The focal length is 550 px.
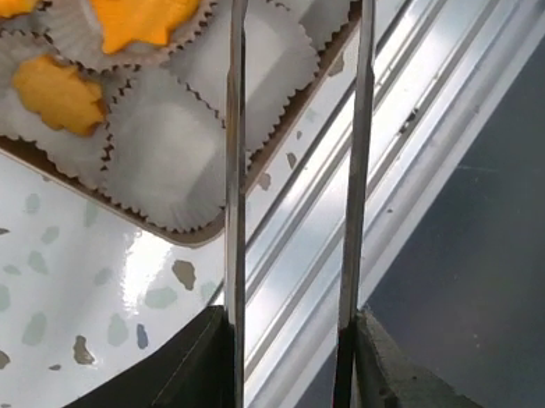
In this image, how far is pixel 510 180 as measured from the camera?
361mm

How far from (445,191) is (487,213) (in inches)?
1.49

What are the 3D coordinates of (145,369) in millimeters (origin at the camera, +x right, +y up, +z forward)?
(-23, -30, 99)

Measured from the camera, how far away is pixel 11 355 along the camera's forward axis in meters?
0.312

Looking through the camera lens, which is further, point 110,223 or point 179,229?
point 110,223

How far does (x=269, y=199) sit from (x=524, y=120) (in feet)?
0.595

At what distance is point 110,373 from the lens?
32.9 cm

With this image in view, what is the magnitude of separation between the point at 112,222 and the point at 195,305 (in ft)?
0.232

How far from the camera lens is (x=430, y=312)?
14.54 inches

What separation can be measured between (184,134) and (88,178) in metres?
0.057

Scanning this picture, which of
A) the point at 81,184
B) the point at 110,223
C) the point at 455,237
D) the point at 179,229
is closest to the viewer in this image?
the point at 81,184

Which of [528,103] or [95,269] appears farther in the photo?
[528,103]

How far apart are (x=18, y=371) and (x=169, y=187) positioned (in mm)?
136

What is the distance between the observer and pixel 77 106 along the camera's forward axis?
265 millimetres

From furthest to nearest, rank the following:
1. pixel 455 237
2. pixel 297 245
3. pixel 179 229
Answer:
pixel 455 237 → pixel 297 245 → pixel 179 229

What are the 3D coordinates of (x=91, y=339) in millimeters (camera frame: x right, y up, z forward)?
(-105, -79, 321)

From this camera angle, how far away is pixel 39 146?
0.260 m

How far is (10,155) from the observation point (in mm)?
232

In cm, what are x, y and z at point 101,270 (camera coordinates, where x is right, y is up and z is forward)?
(-9.6, -3.8, 31.3)

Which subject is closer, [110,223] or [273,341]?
[110,223]

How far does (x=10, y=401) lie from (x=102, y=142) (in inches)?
6.52

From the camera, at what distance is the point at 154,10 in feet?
0.889

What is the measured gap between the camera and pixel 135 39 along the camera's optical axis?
275 millimetres
